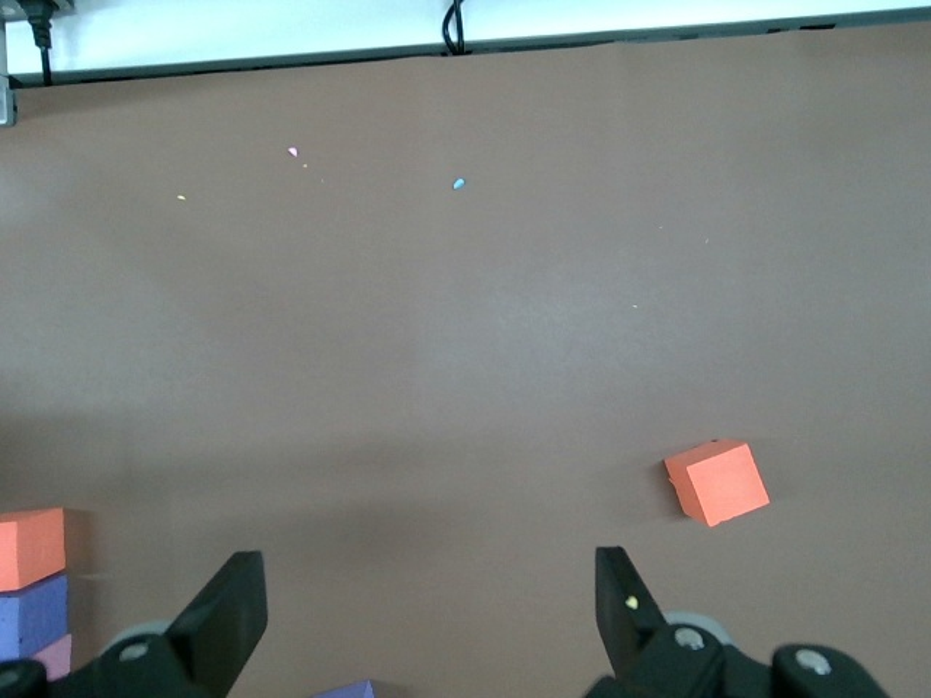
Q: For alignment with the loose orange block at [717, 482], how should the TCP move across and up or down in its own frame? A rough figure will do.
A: Right by 24 centimeters and down by 10 centimeters.
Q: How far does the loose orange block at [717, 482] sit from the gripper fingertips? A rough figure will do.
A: 43 centimeters.
